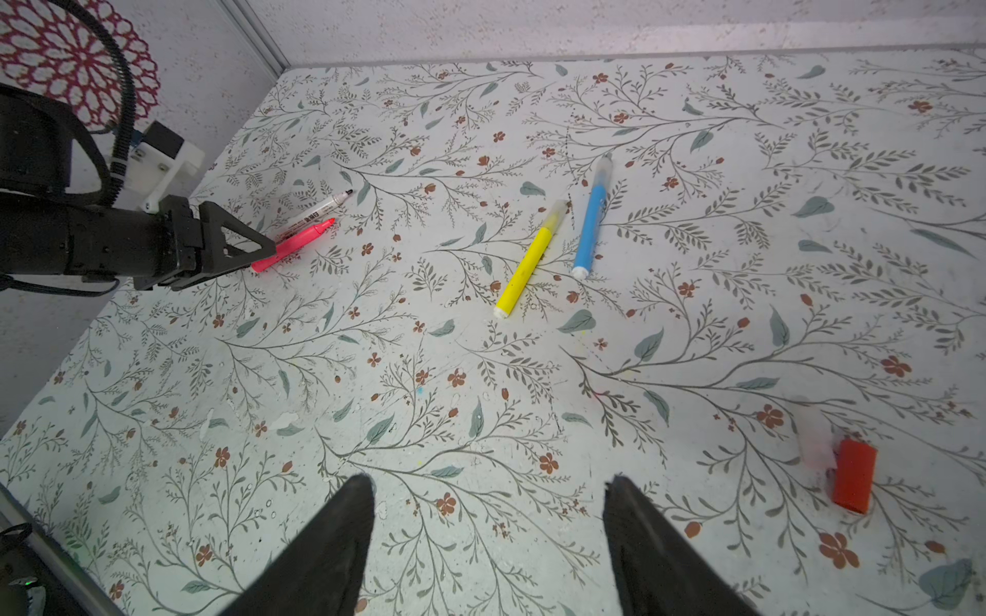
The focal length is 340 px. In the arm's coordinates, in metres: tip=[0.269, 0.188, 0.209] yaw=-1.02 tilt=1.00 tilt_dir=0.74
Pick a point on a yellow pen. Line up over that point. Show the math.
Yellow pen: pixel (531, 261)
Where the gripper would land: (558, 500)
Error right in the picture ~ -0.005 m
Error up in the picture ~ 0.194 m
Picture right, in the arm's axes = (cos(yaw), sin(yaw)) = (cos(-1.02), sin(-1.02)) = (0.523, -0.852)
Picture up, in the arm's axes = (-sin(yaw), cos(yaw)) = (0.852, 0.523)
Move = error right * picture right + error up * picture up = -0.005 * (0.523, -0.852) + 0.194 * (0.852, 0.523) = (0.163, 0.106) m
Target = tip + move = (0.269, 0.188) + (0.163, 0.106) = (0.432, 0.294) m
Distance to move = sqrt(0.163**2 + 0.106**2) = 0.194 m
Lined up to begin with (within 0.02 m)? 0.194 >= 0.02, so no
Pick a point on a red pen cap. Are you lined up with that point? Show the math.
Red pen cap: pixel (853, 475)
Where the gripper would land: (558, 500)
Error right in the picture ~ 0.184 m
Error up in the picture ~ 0.010 m
Picture right, in the arm's axes = (cos(yaw), sin(yaw)) = (cos(-1.02), sin(-1.02)) = (0.523, -0.852)
Picture up, in the arm's axes = (-sin(yaw), cos(yaw)) = (0.852, 0.523)
Move = error right * picture right + error up * picture up = 0.184 * (0.523, -0.852) + 0.010 * (0.852, 0.523) = (0.105, -0.152) m
Target = tip + move = (0.269, 0.188) + (0.105, -0.152) = (0.374, 0.036) m
Distance to move = sqrt(0.105**2 + (-0.152)**2) = 0.185 m
Lined up (within 0.02 m)? 0.185 >= 0.02, so no
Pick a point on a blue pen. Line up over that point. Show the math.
Blue pen: pixel (589, 218)
Where the gripper would land: (558, 500)
Error right in the picture ~ 0.055 m
Error up in the picture ~ 0.229 m
Picture right, in the arm's axes = (cos(yaw), sin(yaw)) = (cos(-1.02), sin(-1.02)) = (0.523, -0.852)
Picture up, in the arm's axes = (-sin(yaw), cos(yaw)) = (0.852, 0.523)
Move = error right * picture right + error up * picture up = 0.055 * (0.523, -0.852) + 0.229 * (0.852, 0.523) = (0.224, 0.073) m
Target = tip + move = (0.269, 0.188) + (0.224, 0.073) = (0.493, 0.261) m
Distance to move = sqrt(0.224**2 + 0.073**2) = 0.236 m
Lined up to begin with (within 0.02 m)? 0.236 >= 0.02, so no
